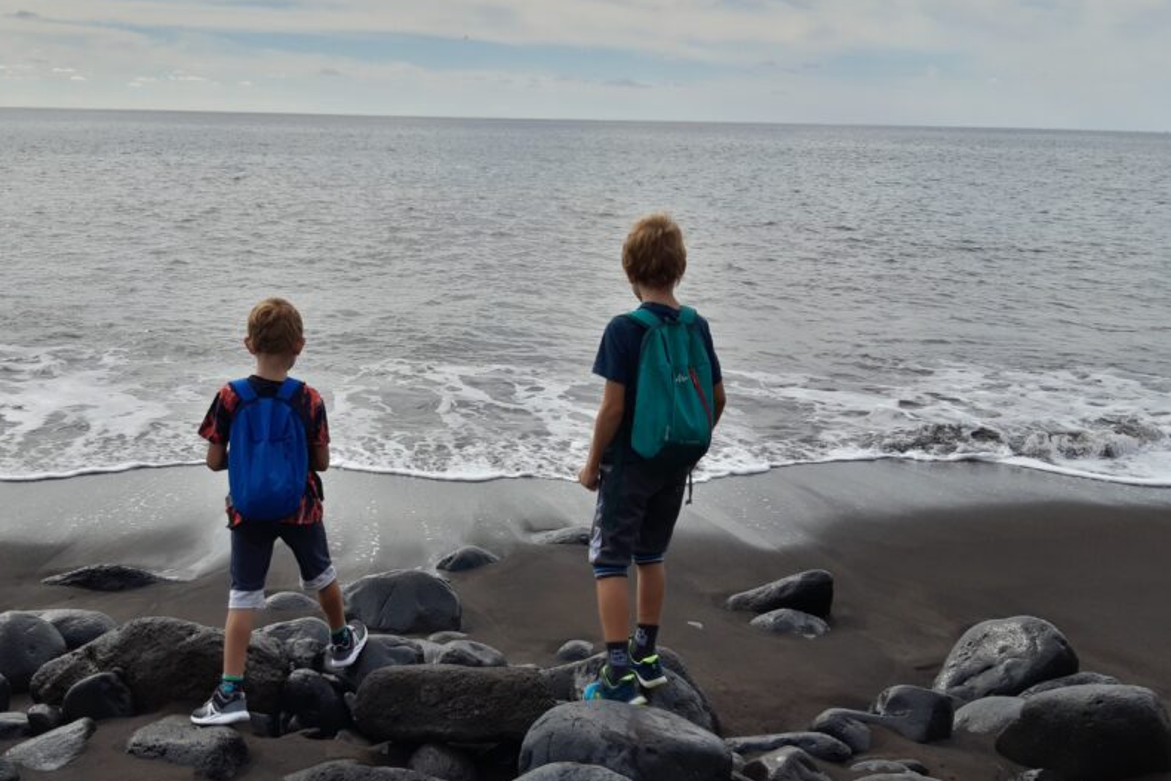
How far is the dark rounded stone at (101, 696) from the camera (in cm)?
514.8
